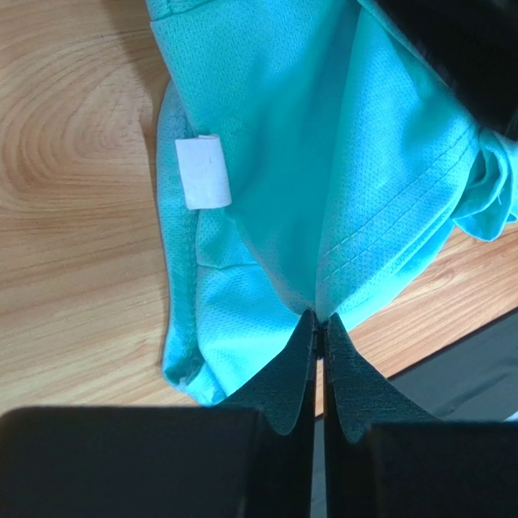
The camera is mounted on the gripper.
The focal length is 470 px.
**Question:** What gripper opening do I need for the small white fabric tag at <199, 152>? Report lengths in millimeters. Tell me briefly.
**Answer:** Edge to edge, the small white fabric tag at <199, 152> spans 15 millimeters.

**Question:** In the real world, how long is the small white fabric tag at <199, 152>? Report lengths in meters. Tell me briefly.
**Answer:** The estimate for the length of the small white fabric tag at <199, 152> is 0.024 meters.

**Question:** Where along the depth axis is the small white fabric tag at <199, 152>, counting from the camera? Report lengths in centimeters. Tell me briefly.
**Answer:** The depth of the small white fabric tag at <199, 152> is 15.3 centimeters.

